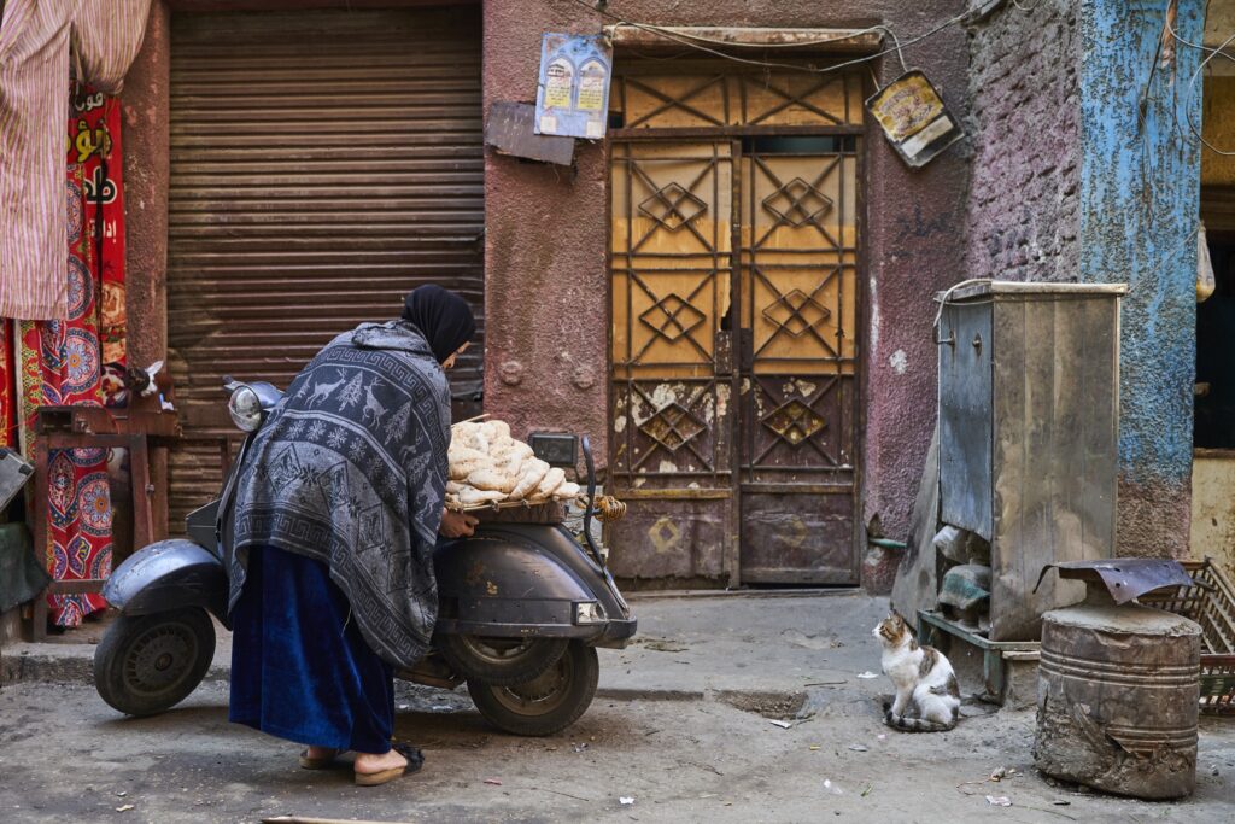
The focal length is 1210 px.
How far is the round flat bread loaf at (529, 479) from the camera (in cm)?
453.5
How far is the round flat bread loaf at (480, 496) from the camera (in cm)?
440.6
